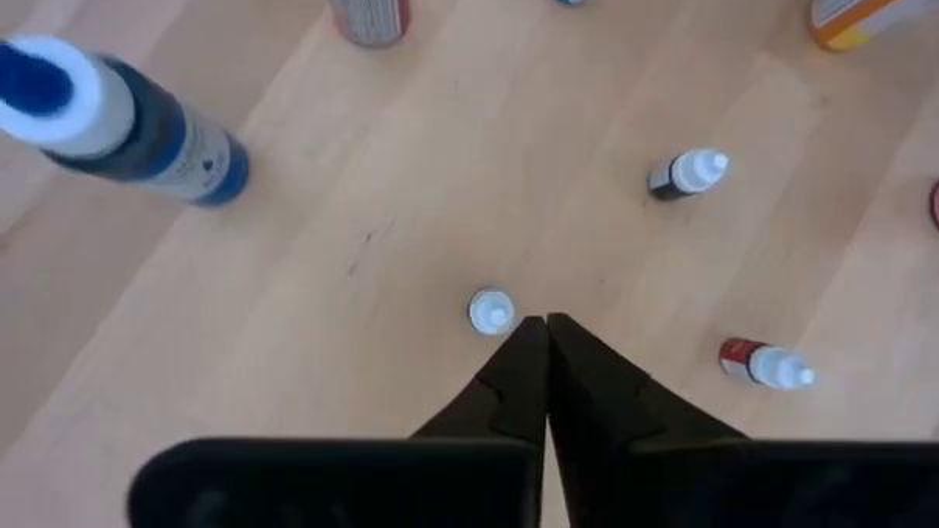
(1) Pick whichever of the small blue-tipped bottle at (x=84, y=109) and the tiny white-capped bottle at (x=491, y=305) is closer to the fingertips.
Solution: For the small blue-tipped bottle at (x=84, y=109) versus the tiny white-capped bottle at (x=491, y=305), the item nearer the tool tip is the tiny white-capped bottle.
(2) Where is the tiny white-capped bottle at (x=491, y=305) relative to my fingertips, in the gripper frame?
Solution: In the gripper's frame, the offset from the fingertips to the tiny white-capped bottle at (x=491, y=305) is 0.6 inches to the left, 1.3 inches down and 3.4 inches forward.
